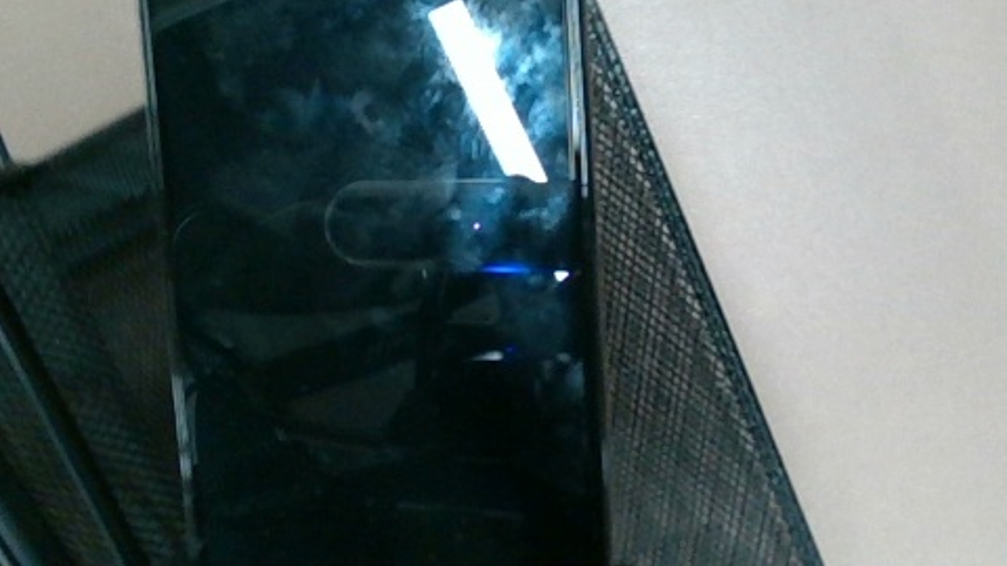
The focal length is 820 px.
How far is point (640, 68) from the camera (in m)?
0.283
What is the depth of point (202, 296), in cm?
12.2
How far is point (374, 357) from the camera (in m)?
0.123
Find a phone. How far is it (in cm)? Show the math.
Pixel: (366, 95)
Opposite edges: (175, 369), (594, 349)
Size in the image = √((594 − 175)² + (369 − 349)²) = 419 px
True size ≈ 6.4 cm
Distance from the camera = focal length × true size / size in the image = 820 × 6.4 / 419 = 12.5 cm
